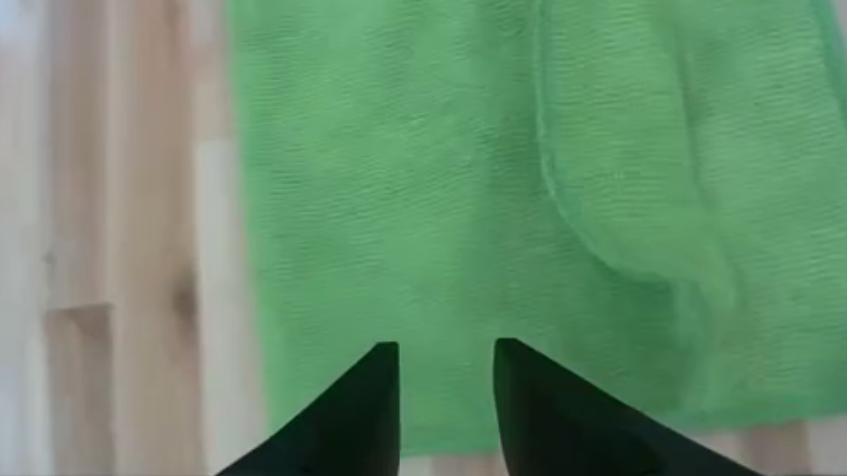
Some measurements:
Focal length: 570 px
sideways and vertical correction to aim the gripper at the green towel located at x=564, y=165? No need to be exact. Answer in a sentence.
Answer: Depth aside, aligning with the green towel located at x=564, y=165 needs a move of 4 cm right and 2 cm up.
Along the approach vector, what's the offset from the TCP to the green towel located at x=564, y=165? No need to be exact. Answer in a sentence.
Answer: The approach depth from the fingertips to the green towel located at x=564, y=165 is about 9 cm.
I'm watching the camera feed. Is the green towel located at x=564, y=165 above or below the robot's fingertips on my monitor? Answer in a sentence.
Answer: In the photo, the green towel located at x=564, y=165 is above the robot's fingertips.
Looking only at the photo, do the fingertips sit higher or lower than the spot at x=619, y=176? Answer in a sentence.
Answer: The fingertips are lower in the photo.
